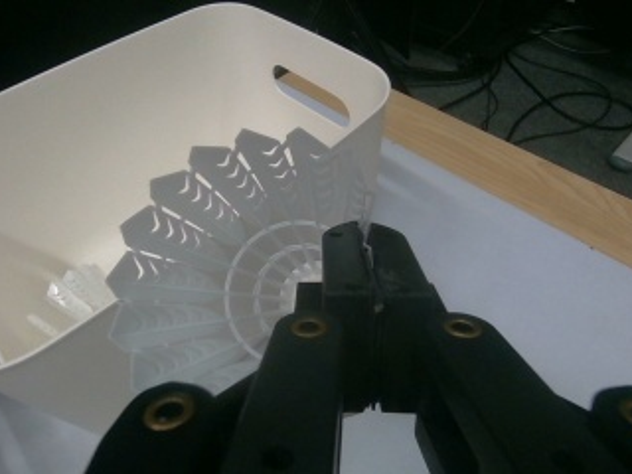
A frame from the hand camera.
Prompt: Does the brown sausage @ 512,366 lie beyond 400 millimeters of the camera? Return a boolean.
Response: There isn't a brown sausage in this view.

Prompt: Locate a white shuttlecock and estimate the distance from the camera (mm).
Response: 226,245, 160 millimeters

